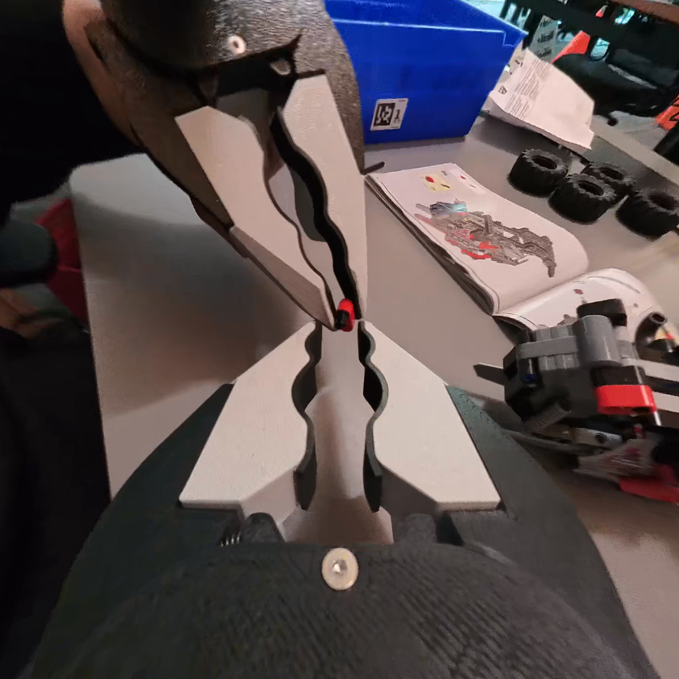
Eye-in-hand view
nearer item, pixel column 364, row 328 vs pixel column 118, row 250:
Pixel column 364, row 328.
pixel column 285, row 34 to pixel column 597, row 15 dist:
83.5 in.
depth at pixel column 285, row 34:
4.9 in.
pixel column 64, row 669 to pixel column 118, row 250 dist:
9.9 in.
